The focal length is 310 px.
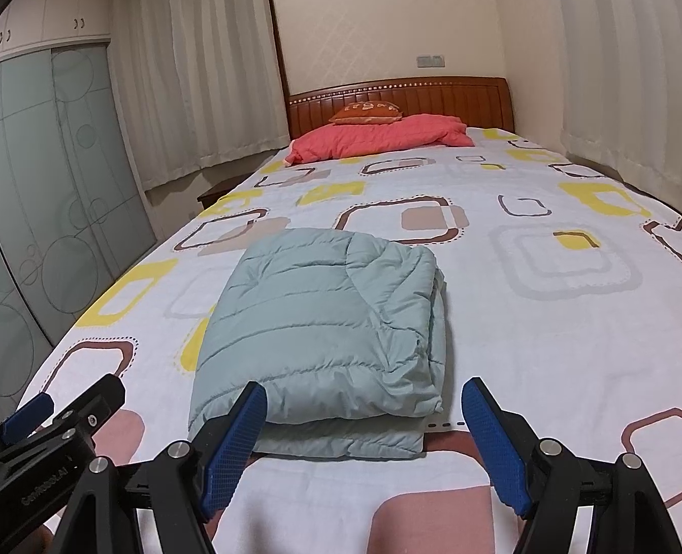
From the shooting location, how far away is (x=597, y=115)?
637 mm

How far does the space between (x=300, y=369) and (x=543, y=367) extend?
22.5 cm

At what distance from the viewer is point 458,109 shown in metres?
1.552

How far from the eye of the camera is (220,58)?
4.974 feet

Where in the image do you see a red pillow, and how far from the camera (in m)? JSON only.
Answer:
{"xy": [381, 135], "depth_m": 1.323}

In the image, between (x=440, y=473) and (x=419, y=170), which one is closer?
(x=440, y=473)

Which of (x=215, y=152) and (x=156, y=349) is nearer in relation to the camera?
(x=156, y=349)

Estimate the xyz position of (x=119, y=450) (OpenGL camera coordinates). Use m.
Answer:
(-0.252, -0.180, -0.238)

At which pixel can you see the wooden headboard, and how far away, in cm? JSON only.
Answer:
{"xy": [457, 99], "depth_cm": 152.8}

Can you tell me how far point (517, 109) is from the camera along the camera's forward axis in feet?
4.563

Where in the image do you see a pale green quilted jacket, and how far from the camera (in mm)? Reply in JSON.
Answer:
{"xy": [325, 330], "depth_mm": 240}

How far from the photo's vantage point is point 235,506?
7.38 inches

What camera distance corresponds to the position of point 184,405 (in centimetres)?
28.8

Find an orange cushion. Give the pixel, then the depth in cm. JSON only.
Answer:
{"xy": [367, 112], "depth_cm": 138.4}

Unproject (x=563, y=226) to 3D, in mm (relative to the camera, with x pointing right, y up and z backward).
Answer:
(412, 106, -468)

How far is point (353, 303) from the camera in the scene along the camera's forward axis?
0.900ft

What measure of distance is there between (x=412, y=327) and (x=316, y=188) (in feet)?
2.467

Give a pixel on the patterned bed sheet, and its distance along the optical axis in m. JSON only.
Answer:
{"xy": [564, 351], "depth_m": 0.251}

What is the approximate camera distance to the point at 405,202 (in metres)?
0.676

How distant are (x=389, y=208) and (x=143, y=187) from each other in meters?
2.327

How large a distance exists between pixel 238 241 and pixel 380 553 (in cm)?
63.3

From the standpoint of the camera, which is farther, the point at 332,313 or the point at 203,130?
the point at 203,130
